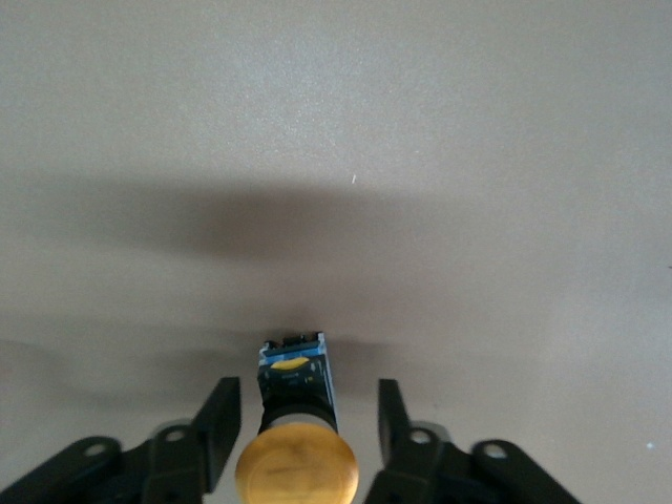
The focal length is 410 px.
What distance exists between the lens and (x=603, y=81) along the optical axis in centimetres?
18.4

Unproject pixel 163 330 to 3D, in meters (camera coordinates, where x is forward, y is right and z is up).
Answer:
(0.187, -0.081, -0.035)

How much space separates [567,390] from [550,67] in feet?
0.54

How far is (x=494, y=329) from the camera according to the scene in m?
0.20

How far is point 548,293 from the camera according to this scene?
0.20m

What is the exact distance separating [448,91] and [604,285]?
0.13 meters

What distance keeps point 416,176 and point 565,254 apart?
8.6cm

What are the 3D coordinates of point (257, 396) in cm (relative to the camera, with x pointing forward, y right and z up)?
(19.8, -4.0, -7.0)

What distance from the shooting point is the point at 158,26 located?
16.2 centimetres

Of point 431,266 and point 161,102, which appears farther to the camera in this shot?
point 431,266

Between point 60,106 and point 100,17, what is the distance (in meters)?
0.04

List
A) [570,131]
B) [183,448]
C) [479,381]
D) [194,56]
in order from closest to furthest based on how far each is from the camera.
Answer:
[183,448] < [194,56] < [570,131] < [479,381]

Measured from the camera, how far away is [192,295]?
18.5 centimetres

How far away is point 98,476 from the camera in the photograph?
0.10 meters

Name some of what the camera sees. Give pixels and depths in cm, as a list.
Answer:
- yellow button (298, 463): 11.9 cm

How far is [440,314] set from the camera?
0.654 ft

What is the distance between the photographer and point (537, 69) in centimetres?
18.0

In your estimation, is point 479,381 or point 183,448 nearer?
point 183,448
